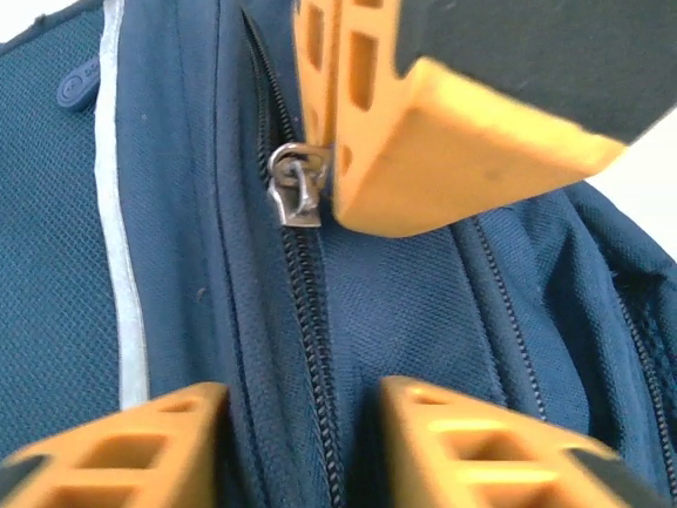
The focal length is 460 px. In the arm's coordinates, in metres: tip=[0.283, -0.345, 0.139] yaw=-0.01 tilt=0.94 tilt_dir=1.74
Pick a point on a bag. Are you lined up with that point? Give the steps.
Bag: at (495, 300)
Going straight down, the gripper lands at: (300, 399)
Offset right in the image ≈ 0.041 m
Offset up in the image ≈ 0.018 m
Image right, in the arm's axes = (cos(yaw), sin(yaw)) = (cos(-0.01), sin(-0.01)) = (1.000, -0.010)
Image up, in the arm's axes = (-sin(yaw), cos(yaw)) = (0.010, 1.000)
Move = offset right * image right + offset up * image up = 0.041 * (1.000, -0.010) + 0.018 * (0.010, 1.000) = (0.041, 0.018) m
Goal = tip + move = (0.283, -0.345) + (0.041, 0.018) = (0.324, -0.327) m
Length of the move = sqrt(0.041^2 + 0.018^2) = 0.045 m
Lined up (within 0.02 m)? 0.045 >= 0.02, so no
